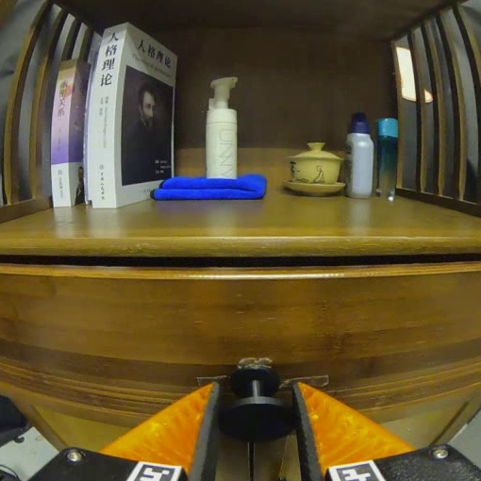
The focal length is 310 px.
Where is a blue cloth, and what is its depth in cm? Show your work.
Location: (182, 188)
Endpoints: (158, 188), (266, 186)
Size in pixels = √((266 - 158)² + (188 - 186)²) = 108 px
Physical size ≈ 13.5 cm
Distance from the camera = focal length · physical size / size in pixels = 310 · 13.5 / 108 = 38.8 cm
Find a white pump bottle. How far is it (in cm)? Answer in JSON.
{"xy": [220, 117], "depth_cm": 37.6}
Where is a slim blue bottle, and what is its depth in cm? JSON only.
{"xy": [387, 124], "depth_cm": 39.0}
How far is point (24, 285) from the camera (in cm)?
13.6
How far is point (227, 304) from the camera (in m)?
0.14
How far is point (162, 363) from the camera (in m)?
0.15
